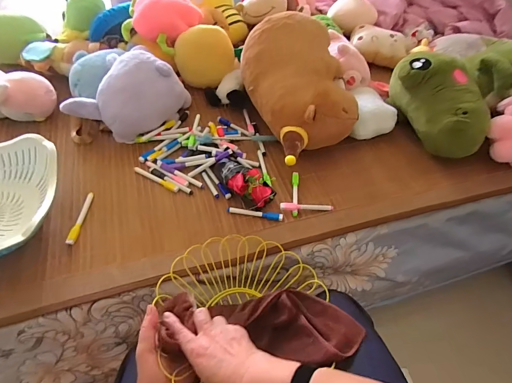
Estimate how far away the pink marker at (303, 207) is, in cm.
64.2
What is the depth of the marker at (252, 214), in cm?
63.6
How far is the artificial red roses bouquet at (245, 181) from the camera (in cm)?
65.8
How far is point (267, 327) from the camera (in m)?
0.463
